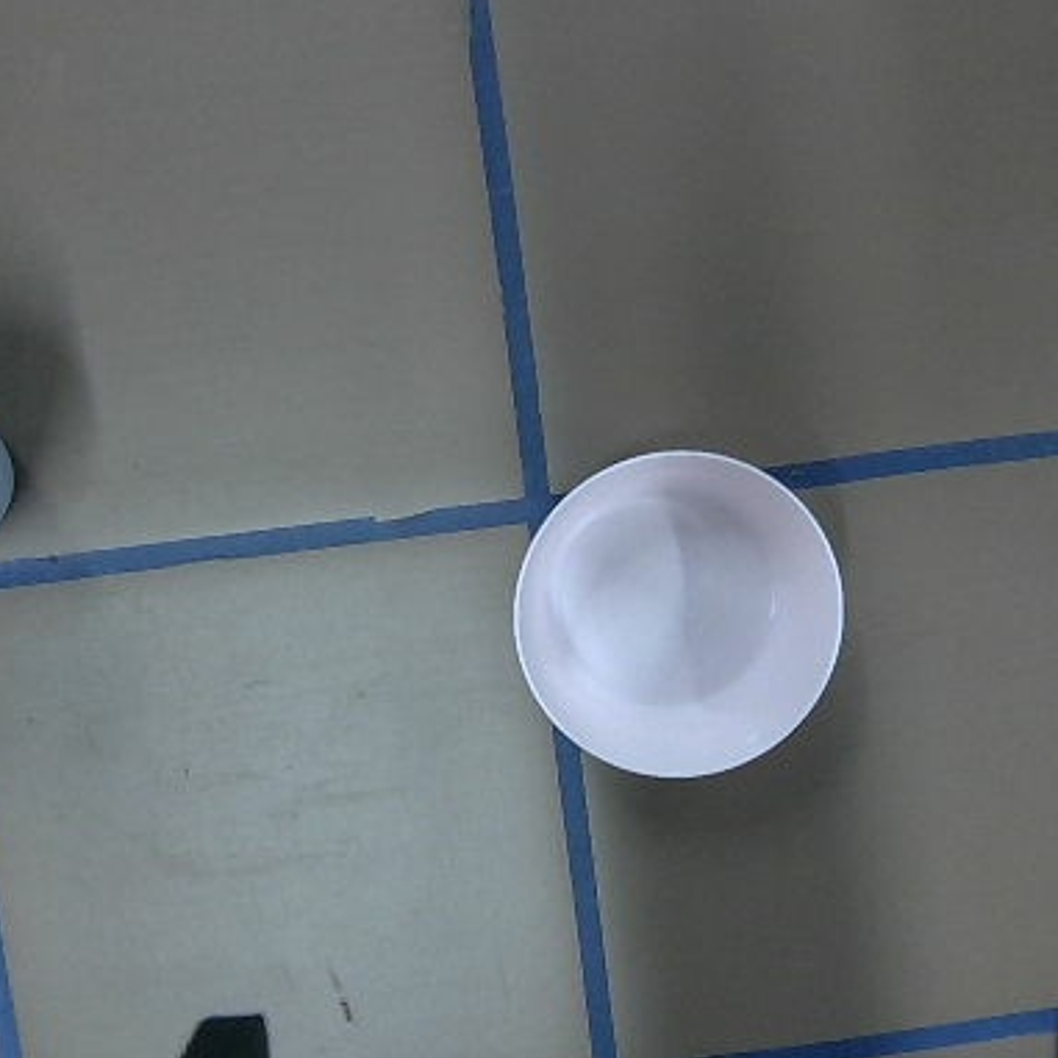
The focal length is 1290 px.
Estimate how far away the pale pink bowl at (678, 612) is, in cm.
47.3
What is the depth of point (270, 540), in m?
0.500
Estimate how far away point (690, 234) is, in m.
0.490
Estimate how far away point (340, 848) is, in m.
0.516
